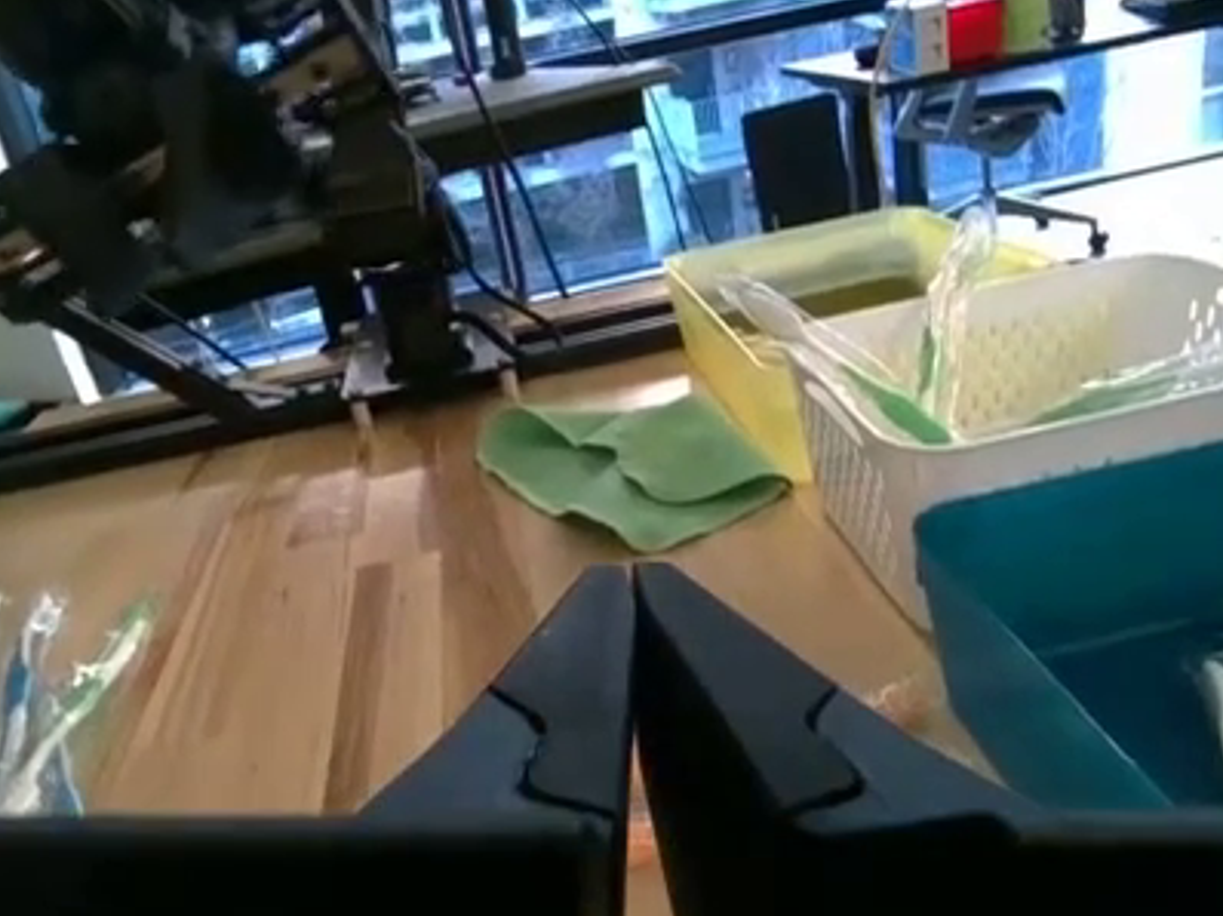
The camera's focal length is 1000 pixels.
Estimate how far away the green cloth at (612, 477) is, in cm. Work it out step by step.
Actual span ≈ 15.1 cm
Endpoints: (506, 483), (773, 469)
Span in the image = √((773 − 506)² + (483 − 469)²) = 267 px
Distance from the camera = focal length × actual span ÷ span in the image = 1000 × 15.1 ÷ 267 = 56.6 cm
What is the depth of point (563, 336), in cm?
75.2
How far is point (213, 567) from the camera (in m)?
0.54
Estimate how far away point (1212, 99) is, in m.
3.71
